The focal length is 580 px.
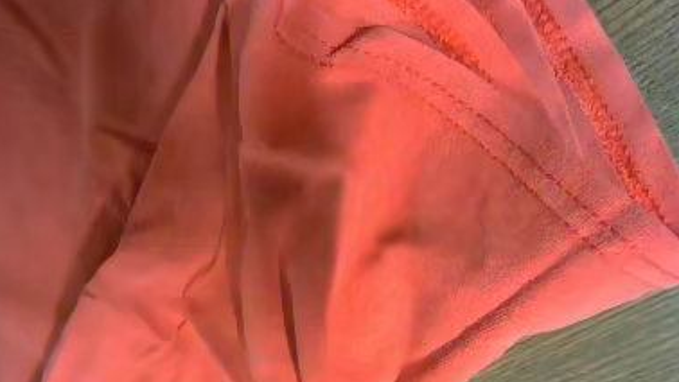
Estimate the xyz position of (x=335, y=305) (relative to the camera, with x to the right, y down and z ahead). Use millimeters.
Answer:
(-1, 35, 174)

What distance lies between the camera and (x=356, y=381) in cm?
18.1

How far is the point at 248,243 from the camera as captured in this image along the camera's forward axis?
17.9 centimetres

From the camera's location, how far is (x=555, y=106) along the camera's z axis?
0.162 metres

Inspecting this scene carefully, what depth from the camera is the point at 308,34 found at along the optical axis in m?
0.165

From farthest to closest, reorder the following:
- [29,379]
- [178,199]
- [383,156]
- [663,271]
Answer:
[29,379] > [178,199] > [383,156] > [663,271]

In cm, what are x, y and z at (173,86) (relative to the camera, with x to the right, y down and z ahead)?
(-5.9, -3.6, 20.4)

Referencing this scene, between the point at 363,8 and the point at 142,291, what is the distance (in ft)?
0.408

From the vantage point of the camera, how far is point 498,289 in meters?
0.158

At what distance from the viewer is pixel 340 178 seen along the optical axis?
163mm

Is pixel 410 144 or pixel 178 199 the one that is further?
pixel 178 199

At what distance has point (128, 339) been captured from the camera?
21.7 cm

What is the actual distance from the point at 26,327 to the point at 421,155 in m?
0.206

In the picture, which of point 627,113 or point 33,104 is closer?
point 627,113

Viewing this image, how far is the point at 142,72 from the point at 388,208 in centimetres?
10.3

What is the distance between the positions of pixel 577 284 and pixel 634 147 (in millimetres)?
42

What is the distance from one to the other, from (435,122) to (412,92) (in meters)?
0.011

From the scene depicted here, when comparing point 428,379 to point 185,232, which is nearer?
point 428,379

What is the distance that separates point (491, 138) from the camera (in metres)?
0.164

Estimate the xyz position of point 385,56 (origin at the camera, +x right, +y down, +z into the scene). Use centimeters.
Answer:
(1.2, -3.7, 16.6)

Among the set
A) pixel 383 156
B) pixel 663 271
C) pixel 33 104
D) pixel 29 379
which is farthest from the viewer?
pixel 29 379

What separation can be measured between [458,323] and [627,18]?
92 millimetres

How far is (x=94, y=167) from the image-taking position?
0.224 meters
